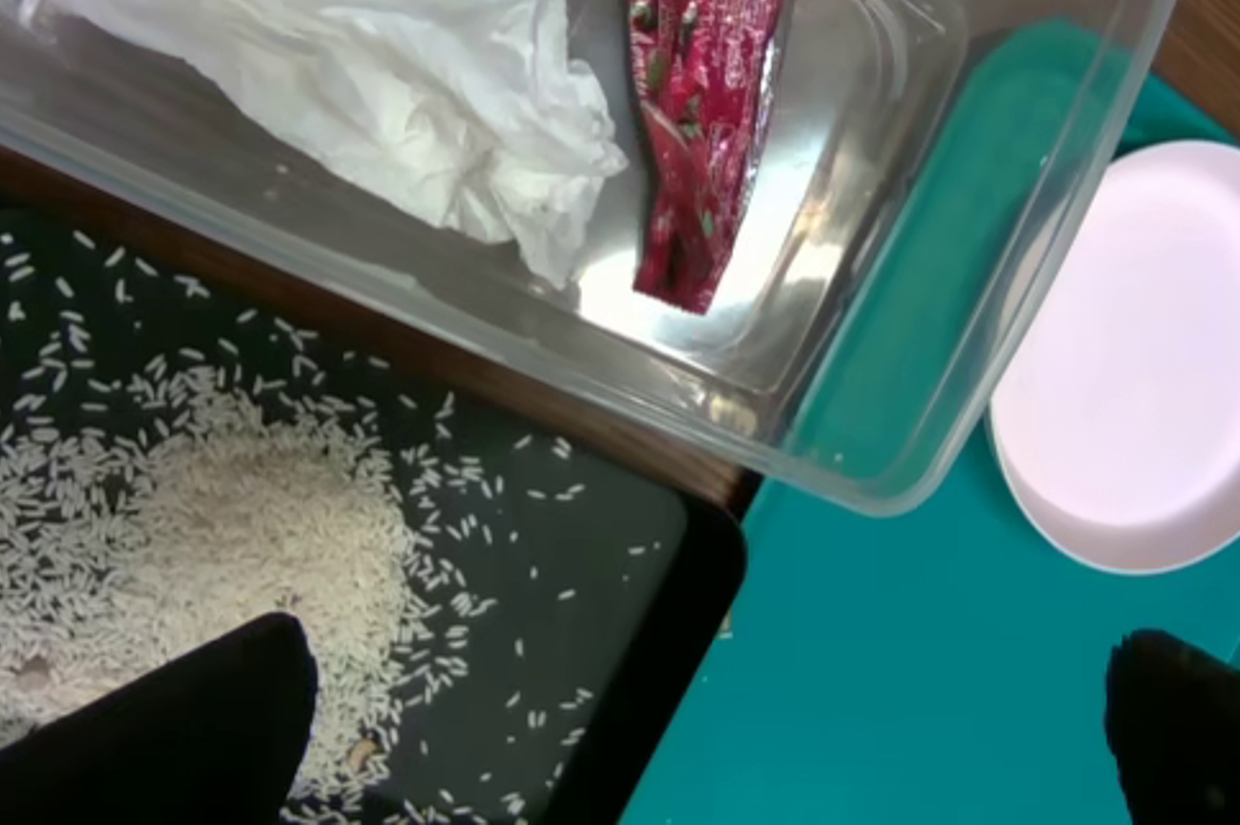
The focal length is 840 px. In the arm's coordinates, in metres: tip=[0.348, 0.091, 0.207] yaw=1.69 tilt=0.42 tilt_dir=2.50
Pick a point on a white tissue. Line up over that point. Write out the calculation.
White tissue: pixel (367, 19)
Where the gripper would land: (536, 375)
Gap right in the picture ~ -0.048 m
Gap up in the picture ~ 0.107 m
Picture right, in the arm's axes = (cos(yaw), sin(yaw)) = (cos(1.69), sin(1.69)) = (-0.119, 0.993)
Picture up, in the arm's axes = (-sin(yaw), cos(yaw)) = (-0.993, -0.119)
Move = gap right * picture right + gap up * picture up = -0.048 * (-0.119, 0.993) + 0.107 * (-0.993, -0.119) = (-0.101, -0.060) m
New position = tip + move = (0.348, 0.091) + (-0.101, -0.060) = (0.247, 0.031) m
Length of the move = sqrt((-0.101)**2 + (-0.060)**2) = 0.117 m
Lined up before the move (within 0.02 m)? 0.117 >= 0.02, so no
